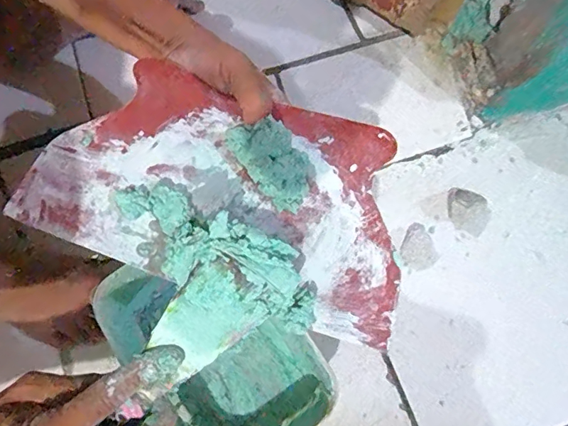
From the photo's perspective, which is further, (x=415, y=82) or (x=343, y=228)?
(x=415, y=82)

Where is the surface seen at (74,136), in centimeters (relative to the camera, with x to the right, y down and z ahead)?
(-12.0, -4.4, 26.1)

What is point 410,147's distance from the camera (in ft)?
1.72

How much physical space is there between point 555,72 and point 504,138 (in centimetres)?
8.2

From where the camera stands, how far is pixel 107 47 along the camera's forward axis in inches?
19.06

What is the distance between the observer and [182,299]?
251 millimetres

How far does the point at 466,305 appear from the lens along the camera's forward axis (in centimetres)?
48.1

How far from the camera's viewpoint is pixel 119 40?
0.34 meters

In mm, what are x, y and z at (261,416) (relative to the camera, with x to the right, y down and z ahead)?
(-21, 189, 431)

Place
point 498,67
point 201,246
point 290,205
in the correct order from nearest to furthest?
point 201,246 < point 290,205 < point 498,67

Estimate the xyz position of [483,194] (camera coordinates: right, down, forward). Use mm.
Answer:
(214, -20, 515)

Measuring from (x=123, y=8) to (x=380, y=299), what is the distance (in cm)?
26.4

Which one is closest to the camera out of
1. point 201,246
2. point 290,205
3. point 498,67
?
point 201,246

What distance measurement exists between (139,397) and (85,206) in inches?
4.56

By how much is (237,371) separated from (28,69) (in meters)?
0.38

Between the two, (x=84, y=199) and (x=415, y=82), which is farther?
(x=415, y=82)

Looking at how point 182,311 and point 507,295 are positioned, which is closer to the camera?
point 182,311

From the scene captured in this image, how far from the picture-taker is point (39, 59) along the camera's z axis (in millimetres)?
474

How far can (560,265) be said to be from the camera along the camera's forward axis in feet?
1.63

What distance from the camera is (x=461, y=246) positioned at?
49.9 centimetres

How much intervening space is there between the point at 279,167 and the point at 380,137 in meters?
0.08

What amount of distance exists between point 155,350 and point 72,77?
35.5 cm

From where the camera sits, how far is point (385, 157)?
1.008 feet
